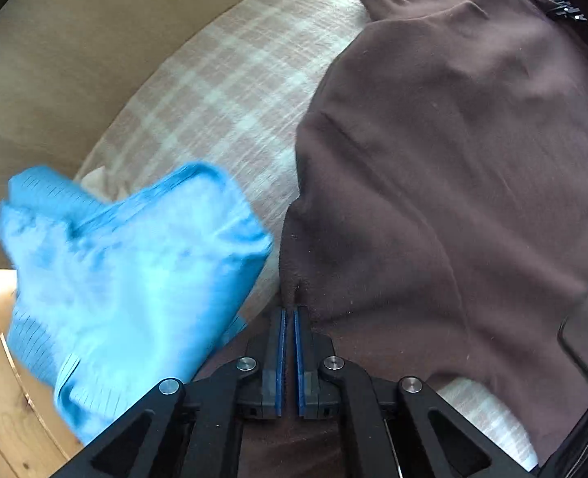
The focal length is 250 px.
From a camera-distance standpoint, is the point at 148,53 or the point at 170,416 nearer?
the point at 170,416

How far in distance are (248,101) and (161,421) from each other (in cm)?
15.1

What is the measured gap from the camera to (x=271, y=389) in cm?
6.9

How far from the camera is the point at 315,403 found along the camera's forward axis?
0.06 meters

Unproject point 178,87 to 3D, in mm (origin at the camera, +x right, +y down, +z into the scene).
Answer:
(-78, -103, 135)

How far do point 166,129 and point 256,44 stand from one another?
0.266 ft

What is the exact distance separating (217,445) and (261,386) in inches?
1.15

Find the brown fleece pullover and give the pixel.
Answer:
(457, 155)

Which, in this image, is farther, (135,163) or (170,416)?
(135,163)

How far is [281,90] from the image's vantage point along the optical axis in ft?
0.41

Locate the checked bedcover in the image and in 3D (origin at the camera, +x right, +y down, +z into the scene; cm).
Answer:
[221, 94], at (-4.3, -8.8, 12.9)

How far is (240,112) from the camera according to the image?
0.419 feet

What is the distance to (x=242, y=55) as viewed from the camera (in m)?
0.13

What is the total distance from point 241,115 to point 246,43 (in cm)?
6.0

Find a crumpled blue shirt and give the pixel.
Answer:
[132,273]

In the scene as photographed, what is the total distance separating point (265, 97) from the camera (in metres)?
0.13

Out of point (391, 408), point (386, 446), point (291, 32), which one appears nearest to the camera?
point (386, 446)

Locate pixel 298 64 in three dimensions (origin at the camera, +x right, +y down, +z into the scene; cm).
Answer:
(0.3, -10.4, 12.3)

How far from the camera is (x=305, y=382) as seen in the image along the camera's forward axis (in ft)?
0.23

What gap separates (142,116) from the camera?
0.14 metres
